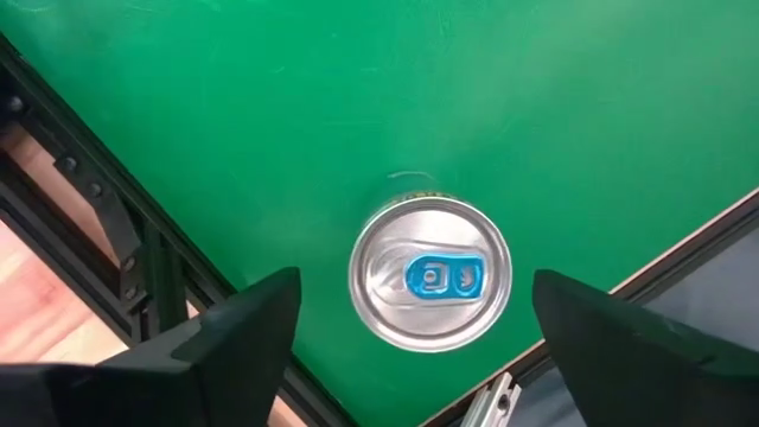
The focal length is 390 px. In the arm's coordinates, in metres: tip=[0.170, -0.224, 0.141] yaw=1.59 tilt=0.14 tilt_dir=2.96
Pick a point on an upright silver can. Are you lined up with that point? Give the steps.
Upright silver can: pixel (431, 274)
Where the gripper would land: (417, 279)
Offset right in the picture ≈ 0.004 m
Offset up in the picture ≈ 0.002 m
Picture right, in the arm's axes = (cos(yaw), sin(yaw)) = (cos(1.59), sin(1.59)) = (-0.019, 1.000)
Picture up, in the arm's axes = (-sin(yaw), cos(yaw)) = (-1.000, -0.019)
Move = offset right × picture right + offset up × picture up = 0.004 × (-0.019, 1.000) + 0.002 × (-1.000, -0.019) = (-0.002, 0.004) m
Goal = tip + move = (0.170, -0.224) + (-0.002, 0.004) = (0.168, -0.220) m
Length of the move = √((-0.002)² + 0.004²) = 0.004 m
Lined up (within 0.02 m)? 0.004 < 0.02, so yes
